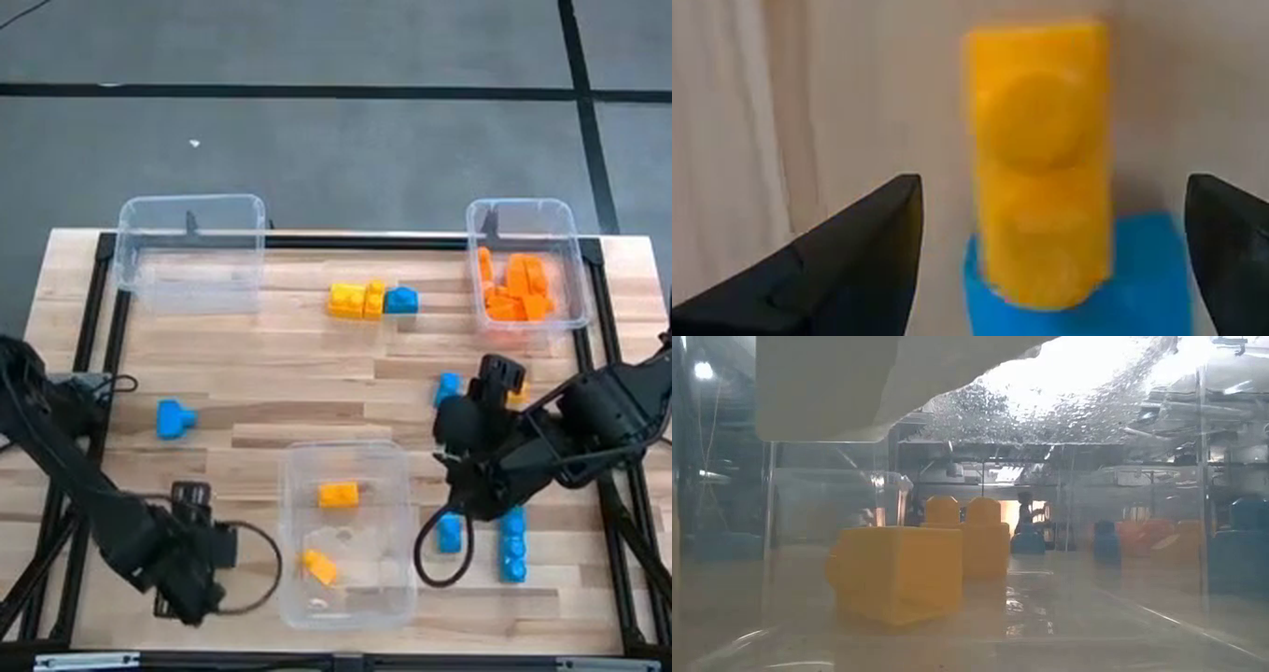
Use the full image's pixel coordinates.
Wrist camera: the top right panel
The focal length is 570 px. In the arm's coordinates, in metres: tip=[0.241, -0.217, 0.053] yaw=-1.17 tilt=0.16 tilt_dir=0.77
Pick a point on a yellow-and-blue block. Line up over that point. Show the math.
Yellow-and-blue block: at (1049, 196)
Going straight down, the gripper lands at: (1058, 174)
Offset right in the picture ≈ -0.002 m
Offset up in the picture ≈ -0.005 m
Picture right, in the arm's axes = (cos(yaw), sin(yaw)) = (cos(-1.17), sin(-1.17)) = (0.390, -0.921)
Picture up, in the arm's axes = (-sin(yaw), cos(yaw)) = (0.921, 0.390)
Move = offset right · picture right + offset up · picture up = -0.002 · (0.390, -0.921) + (-0.005) · (0.921, 0.390) = (-0.005, 0.000) m
New position = tip + move = (0.241, -0.217) + (-0.005, 0.000) = (0.236, -0.217) m
Distance to move = √((-0.005)² + 0.000²) = 0.005 m
Already lined up (within 0.02 m)? 0.005 < 0.02, so yes
